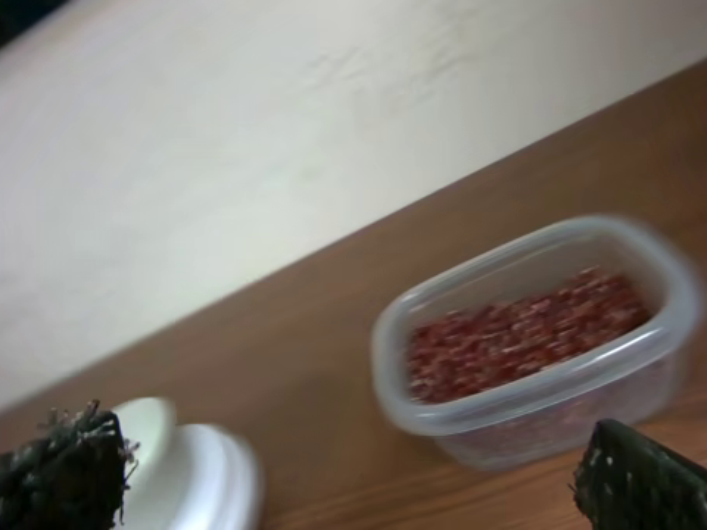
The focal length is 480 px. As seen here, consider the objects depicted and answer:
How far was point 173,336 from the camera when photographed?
662 millimetres

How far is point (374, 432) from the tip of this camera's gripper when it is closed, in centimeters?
25.4

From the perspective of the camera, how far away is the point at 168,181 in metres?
0.604

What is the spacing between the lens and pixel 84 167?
593 mm

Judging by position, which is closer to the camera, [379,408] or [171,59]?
[379,408]

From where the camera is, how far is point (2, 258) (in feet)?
2.142

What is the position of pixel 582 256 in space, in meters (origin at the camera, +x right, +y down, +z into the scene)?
(0.139, -0.005, 0.288)

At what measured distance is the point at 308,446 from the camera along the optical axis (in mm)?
358

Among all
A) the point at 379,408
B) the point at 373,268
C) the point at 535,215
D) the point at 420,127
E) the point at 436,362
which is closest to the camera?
the point at 436,362

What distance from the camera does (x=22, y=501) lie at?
0.222 ft

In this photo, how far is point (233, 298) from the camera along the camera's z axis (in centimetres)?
66.4

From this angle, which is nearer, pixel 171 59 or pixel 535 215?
pixel 535 215

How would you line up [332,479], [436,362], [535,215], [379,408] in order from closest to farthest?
[436,362], [332,479], [379,408], [535,215]

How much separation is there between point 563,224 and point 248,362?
34.5cm

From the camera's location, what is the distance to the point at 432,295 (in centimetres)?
31.0

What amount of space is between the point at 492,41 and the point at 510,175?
151 millimetres

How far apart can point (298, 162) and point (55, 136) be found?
0.292m

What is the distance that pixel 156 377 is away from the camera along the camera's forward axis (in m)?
0.585

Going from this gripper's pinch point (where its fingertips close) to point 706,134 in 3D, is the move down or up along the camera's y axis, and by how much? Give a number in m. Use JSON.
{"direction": "up", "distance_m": 0.151}

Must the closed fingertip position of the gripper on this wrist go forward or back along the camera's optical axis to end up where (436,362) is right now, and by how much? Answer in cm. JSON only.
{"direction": "forward", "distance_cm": 18.3}

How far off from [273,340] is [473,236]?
23.6cm

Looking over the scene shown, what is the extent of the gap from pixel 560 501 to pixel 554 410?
5.2cm

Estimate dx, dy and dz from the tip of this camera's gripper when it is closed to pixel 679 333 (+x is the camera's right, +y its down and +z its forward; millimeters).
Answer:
(137, -6, 104)

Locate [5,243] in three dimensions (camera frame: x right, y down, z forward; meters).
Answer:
(-0.467, -0.029, 0.642)

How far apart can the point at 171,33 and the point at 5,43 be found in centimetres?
20.0

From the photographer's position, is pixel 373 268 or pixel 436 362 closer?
pixel 436 362

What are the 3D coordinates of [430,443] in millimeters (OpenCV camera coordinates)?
(49, 114, 303)
